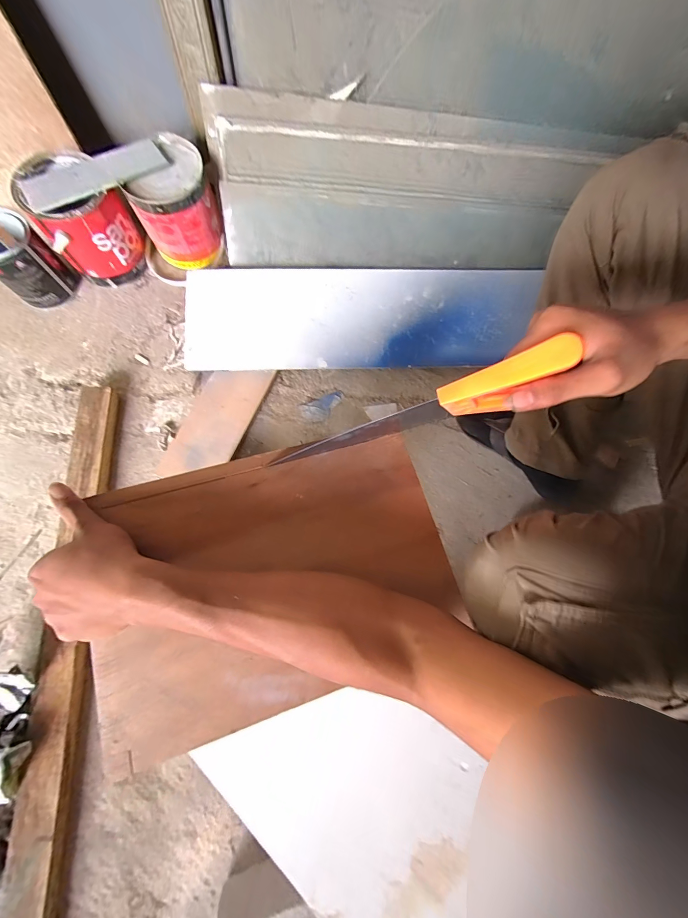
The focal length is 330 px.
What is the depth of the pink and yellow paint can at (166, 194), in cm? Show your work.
Edge pixels: (152, 138), (220, 259)
Real size ≈ 27.7 cm
Apparent size = √((220 − 152)² + (259 − 138)²) = 139 px
Depth = focal length × real size ÷ apparent size = 330 × 27.7 ÷ 139 = 65.8 cm
